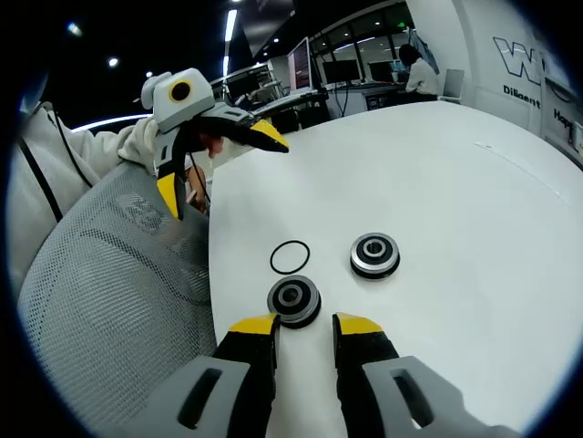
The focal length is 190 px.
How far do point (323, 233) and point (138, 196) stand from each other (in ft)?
0.900

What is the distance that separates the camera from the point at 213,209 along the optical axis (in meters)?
0.339

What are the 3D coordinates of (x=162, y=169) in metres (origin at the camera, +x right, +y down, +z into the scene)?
(-0.136, -0.055, 0.152)

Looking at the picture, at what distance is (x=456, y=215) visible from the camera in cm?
16.9

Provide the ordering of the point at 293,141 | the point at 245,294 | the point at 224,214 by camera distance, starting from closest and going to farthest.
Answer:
the point at 245,294
the point at 224,214
the point at 293,141

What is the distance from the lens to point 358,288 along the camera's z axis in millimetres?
152

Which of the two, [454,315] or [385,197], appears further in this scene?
[385,197]

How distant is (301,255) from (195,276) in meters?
0.166

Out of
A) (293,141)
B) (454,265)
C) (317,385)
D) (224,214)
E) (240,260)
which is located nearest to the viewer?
(317,385)

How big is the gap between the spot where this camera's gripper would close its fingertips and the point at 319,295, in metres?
0.024

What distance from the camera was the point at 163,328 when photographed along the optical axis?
141mm

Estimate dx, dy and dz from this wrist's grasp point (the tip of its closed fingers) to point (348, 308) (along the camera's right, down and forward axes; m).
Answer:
(0.035, 0.006, 0.016)

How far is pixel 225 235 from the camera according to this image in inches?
10.37

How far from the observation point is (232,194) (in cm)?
35.8

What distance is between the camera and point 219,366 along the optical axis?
0.054 metres

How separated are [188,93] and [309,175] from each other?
23.1 cm

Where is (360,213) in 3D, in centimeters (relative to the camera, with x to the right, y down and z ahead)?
(7.2, -1.2, 21.9)

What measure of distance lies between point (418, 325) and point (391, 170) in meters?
0.234

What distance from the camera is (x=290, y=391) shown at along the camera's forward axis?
101 millimetres

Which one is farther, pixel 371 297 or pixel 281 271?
pixel 281 271

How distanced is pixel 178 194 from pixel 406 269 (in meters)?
0.216

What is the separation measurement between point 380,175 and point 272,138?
0.175 meters

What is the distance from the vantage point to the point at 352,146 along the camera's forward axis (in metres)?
0.378

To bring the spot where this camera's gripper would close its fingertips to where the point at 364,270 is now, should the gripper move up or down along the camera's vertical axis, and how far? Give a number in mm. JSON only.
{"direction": "up", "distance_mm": 25}

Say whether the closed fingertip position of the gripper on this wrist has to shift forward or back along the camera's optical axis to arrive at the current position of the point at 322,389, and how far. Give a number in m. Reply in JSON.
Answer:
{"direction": "back", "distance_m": 0.028}

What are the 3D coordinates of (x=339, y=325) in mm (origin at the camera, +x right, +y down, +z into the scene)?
(21, 52, 88)
